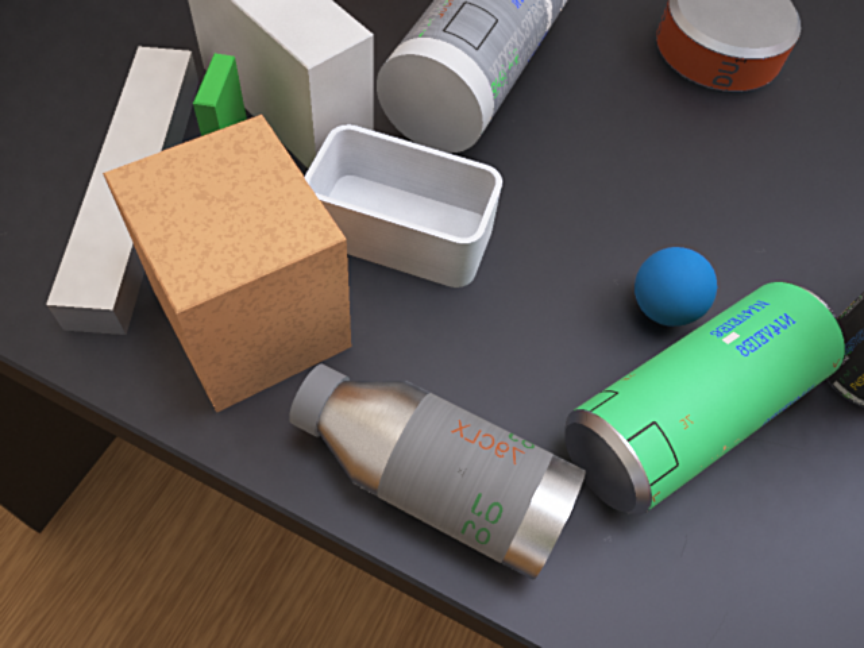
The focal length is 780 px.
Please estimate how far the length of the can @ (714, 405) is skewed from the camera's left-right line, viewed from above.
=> About 35°.
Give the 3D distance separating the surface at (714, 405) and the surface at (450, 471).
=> About 4.6 in.
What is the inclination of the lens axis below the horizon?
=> About 59°.
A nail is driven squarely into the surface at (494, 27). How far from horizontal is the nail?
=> About 60°.
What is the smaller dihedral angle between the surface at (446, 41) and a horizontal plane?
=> About 1°.
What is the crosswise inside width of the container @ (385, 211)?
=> About 1.9 in.
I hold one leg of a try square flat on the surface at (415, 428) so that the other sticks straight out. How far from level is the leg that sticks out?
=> About 87°.
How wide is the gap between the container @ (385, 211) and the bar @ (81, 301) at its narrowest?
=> About 3.2 in.
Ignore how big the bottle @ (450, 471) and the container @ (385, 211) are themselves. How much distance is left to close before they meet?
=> About 3.0 in.
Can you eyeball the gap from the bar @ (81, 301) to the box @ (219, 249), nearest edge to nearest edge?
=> About 0.3 in.
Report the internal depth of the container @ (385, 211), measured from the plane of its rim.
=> About 1.4 in.
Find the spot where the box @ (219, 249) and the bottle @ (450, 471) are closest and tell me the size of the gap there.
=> About 0.6 in.
